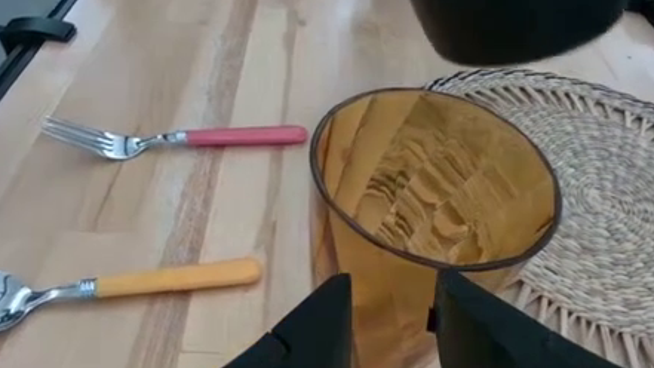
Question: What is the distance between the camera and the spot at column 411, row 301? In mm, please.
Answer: I'd say 155 mm.

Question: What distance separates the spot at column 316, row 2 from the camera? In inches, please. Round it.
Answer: I'd estimate 23 in.

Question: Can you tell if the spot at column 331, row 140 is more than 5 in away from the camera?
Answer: yes

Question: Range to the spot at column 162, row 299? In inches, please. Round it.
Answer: About 11 in.

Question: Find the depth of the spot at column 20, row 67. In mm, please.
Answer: The spot at column 20, row 67 sits about 427 mm away.

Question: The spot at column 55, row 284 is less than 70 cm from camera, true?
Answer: yes

